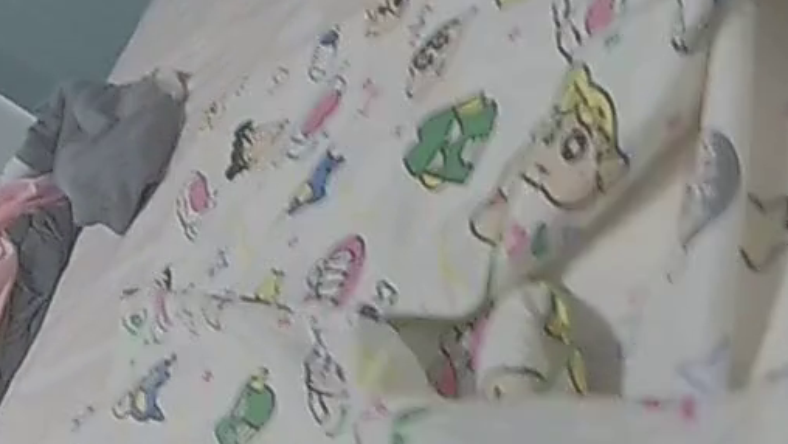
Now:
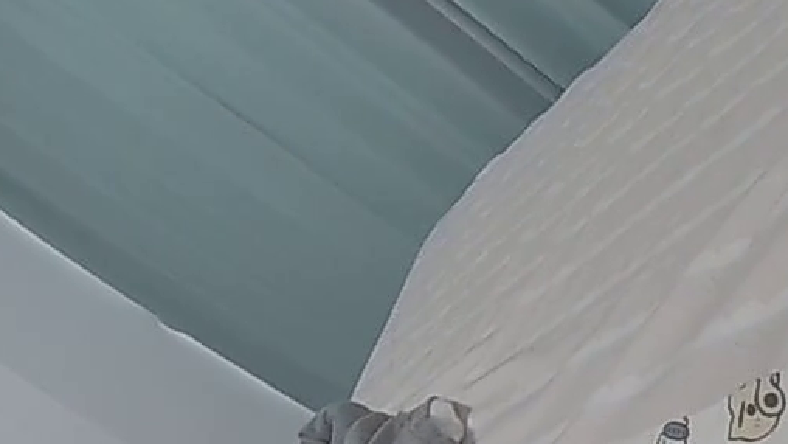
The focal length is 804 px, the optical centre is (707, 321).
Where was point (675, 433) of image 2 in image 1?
[328, 41]
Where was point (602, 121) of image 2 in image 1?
out of view
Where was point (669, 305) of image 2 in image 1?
out of view
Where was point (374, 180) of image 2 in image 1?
out of view
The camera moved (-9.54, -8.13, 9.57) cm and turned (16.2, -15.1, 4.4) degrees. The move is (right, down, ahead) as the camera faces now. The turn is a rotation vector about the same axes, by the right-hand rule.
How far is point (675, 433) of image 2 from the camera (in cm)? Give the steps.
Match in image 1: (328, 41)
Lens distortion: too large to triangulate
Depth ≈ 44.2 cm
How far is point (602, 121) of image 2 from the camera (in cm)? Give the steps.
Match in image 1: out of view, so can't triangulate
Depth ≈ 106.7 cm
